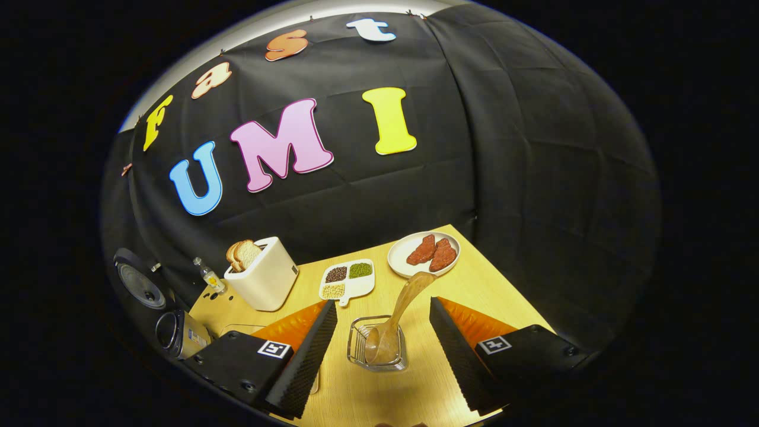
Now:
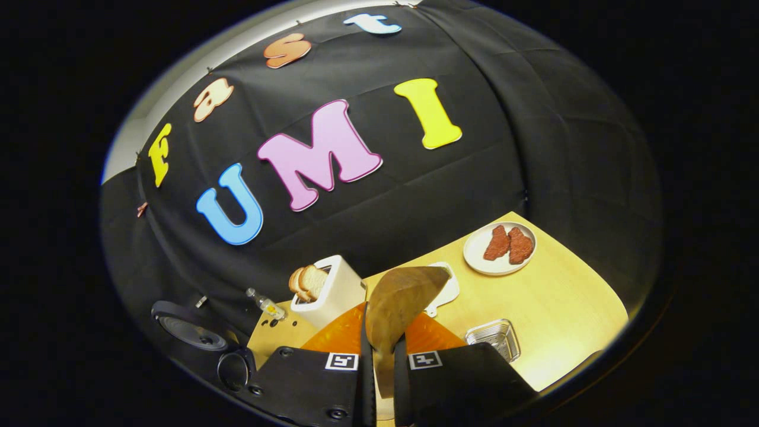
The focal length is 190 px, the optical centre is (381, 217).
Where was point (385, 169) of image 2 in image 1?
[335, 166]
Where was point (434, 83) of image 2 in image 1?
[402, 93]
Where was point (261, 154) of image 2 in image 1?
[233, 136]
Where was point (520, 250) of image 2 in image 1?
[441, 259]
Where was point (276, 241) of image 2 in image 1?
[229, 218]
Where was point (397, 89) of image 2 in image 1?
[365, 95]
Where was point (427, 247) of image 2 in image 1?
[364, 245]
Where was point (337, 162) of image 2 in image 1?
[294, 154]
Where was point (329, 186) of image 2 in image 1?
[283, 174]
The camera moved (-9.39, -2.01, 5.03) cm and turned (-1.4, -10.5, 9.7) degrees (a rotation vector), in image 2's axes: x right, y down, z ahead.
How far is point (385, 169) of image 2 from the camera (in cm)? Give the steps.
Same point in image 1: (335, 166)
Lens distortion: too large to triangulate
Depth ≈ 61.8 cm
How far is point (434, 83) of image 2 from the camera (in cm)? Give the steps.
Same point in image 1: (402, 93)
Lens distortion: too large to triangulate
Depth ≈ 52.5 cm
